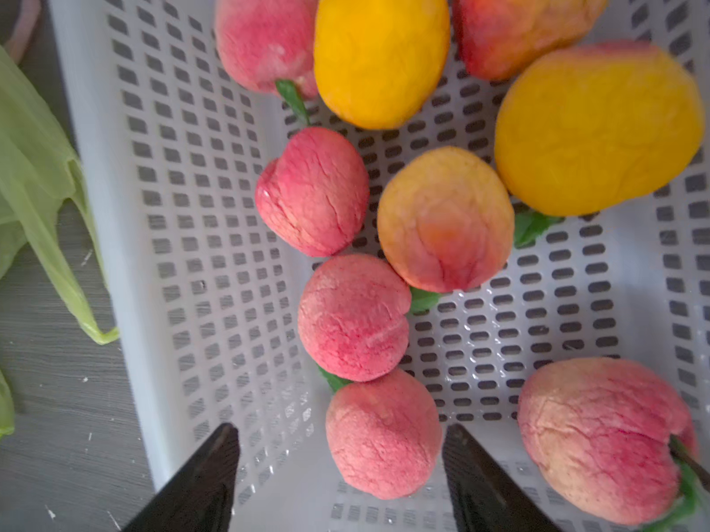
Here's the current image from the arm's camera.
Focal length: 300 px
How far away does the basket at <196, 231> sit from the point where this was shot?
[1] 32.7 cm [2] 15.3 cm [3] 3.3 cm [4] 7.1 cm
[2] 15.3 cm
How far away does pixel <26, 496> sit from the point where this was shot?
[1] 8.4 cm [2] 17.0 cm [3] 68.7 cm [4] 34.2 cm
[4] 34.2 cm
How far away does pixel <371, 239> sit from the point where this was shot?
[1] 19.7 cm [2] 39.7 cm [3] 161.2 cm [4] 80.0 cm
[1] 19.7 cm
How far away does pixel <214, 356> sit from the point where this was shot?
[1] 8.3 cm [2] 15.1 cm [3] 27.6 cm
[2] 15.1 cm
